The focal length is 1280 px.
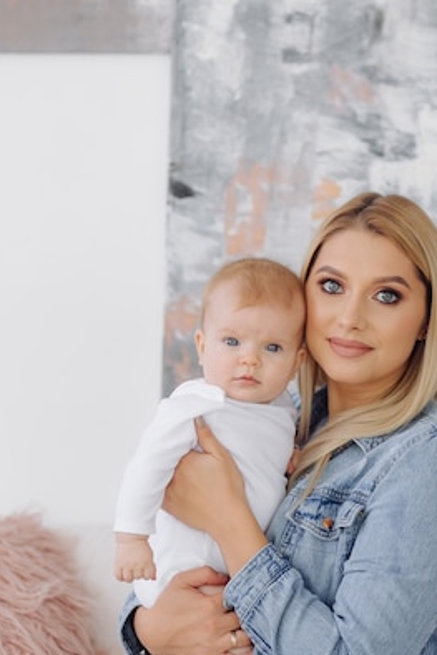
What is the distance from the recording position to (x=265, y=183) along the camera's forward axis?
2.72 metres

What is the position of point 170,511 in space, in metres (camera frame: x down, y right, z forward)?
(0.26, -0.07, 1.80)

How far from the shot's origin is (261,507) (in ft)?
5.99

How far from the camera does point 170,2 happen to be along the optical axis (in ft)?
8.95

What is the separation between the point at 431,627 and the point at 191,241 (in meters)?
1.29

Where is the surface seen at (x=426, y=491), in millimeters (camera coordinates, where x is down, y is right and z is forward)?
(212, 269, 1652)

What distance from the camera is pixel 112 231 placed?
9.19 ft

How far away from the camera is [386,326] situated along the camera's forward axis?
70.7 inches

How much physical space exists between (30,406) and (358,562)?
1348 mm

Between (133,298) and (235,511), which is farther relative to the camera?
(133,298)

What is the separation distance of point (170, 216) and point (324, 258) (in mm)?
941

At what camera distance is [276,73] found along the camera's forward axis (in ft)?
8.87

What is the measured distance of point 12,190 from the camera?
282 cm

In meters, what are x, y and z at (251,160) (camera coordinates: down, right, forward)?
(-0.35, 0.07, 2.72)

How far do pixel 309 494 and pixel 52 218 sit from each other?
1.23 metres

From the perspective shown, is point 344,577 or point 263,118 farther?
point 263,118

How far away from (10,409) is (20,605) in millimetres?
670

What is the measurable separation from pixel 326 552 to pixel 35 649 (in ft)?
2.39

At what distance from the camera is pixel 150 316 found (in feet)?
9.19

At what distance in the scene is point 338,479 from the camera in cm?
178

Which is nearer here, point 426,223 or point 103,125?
point 426,223
